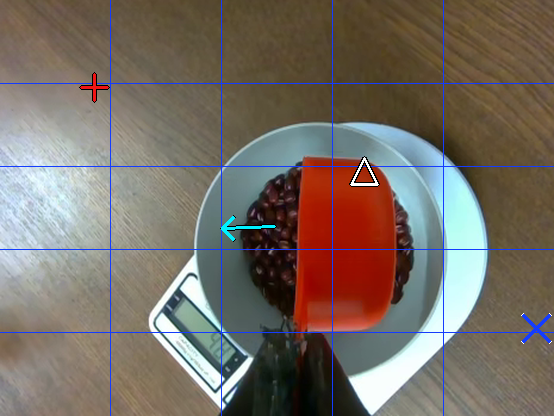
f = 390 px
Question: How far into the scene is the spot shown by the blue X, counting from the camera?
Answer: 223 mm

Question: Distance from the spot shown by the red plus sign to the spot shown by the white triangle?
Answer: 281 mm

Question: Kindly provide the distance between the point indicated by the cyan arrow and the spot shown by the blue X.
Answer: 197 mm

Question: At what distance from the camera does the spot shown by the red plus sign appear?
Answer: 324 mm

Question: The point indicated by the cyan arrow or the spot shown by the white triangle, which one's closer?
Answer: the spot shown by the white triangle

